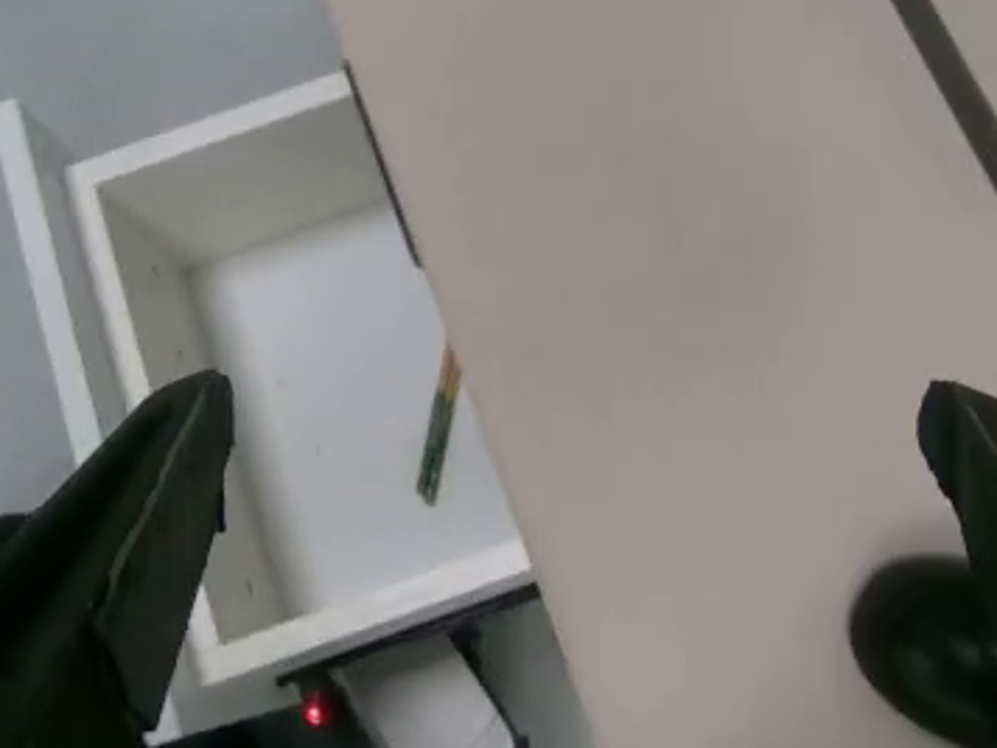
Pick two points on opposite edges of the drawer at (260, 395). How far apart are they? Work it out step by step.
True size ≈ 33.3 cm
Endpoints: (164, 133), (353, 645)
Size in the image = √((353 - 164)² + (645 - 133)²) = 546 px
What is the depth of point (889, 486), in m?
0.222
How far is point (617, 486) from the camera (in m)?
0.220
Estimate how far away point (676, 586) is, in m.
0.215
